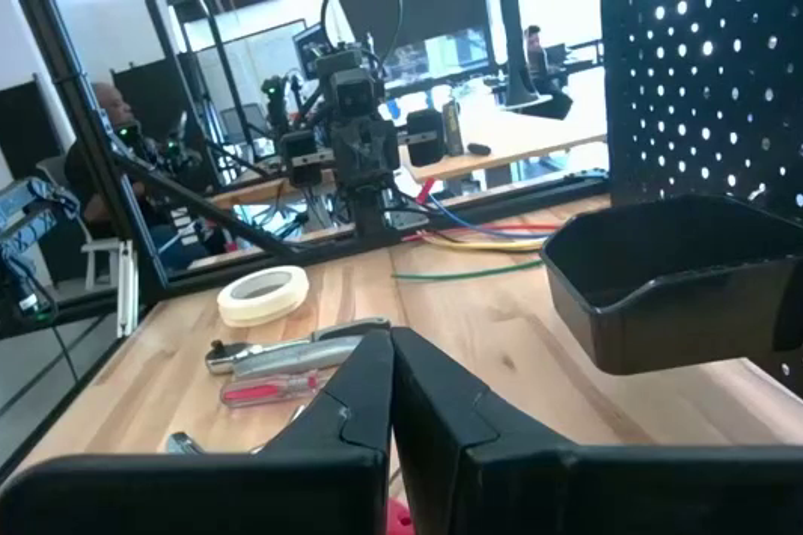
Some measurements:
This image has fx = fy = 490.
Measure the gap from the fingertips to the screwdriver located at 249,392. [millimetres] It's 354 millimetres.
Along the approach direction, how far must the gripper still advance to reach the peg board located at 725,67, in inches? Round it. The peg board located at 725,67: 8 inches.
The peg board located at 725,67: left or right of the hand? Confirmed: right.
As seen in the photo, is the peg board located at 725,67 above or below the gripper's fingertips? In the photo, the peg board located at 725,67 is above the gripper's fingertips.
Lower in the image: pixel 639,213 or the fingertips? The fingertips are lower in the image.
